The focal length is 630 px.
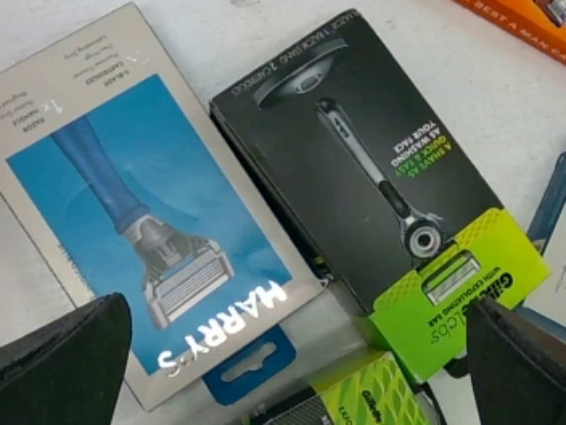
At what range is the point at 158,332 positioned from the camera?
0.33m

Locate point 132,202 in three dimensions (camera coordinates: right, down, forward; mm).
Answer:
(-77, -5, 334)

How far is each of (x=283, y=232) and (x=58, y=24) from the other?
0.18 m

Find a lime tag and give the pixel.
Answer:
[462, 290]

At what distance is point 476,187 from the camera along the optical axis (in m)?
0.33

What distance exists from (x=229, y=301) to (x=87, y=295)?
0.07m

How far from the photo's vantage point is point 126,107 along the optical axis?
0.34 meters

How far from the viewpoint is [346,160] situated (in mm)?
329

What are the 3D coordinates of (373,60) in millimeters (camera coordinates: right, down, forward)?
(49, -81, 338)

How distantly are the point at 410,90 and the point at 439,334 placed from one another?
0.425 ft

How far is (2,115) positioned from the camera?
0.33m

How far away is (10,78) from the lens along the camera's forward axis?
0.34 m

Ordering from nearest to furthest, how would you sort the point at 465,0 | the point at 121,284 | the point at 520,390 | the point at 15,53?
the point at 520,390, the point at 121,284, the point at 15,53, the point at 465,0

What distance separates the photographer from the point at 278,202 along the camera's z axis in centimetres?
32.6

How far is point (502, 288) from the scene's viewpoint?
1.080ft

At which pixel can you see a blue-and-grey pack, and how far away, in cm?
[140, 247], 33.1 cm

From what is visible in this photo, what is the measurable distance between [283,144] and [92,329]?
21.2cm

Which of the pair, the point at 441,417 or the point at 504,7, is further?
the point at 504,7
